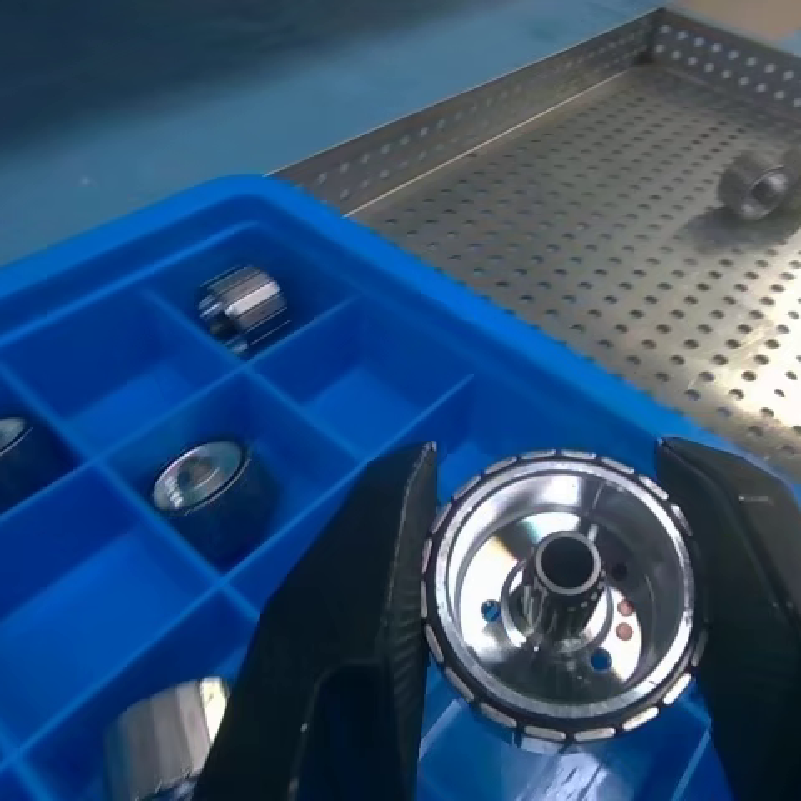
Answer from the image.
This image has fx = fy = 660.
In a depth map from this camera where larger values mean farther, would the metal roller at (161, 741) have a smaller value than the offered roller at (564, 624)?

no

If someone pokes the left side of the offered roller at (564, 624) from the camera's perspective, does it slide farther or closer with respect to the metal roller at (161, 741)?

farther

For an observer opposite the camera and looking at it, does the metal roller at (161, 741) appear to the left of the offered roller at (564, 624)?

no

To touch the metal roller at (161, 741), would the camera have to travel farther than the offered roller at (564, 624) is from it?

yes

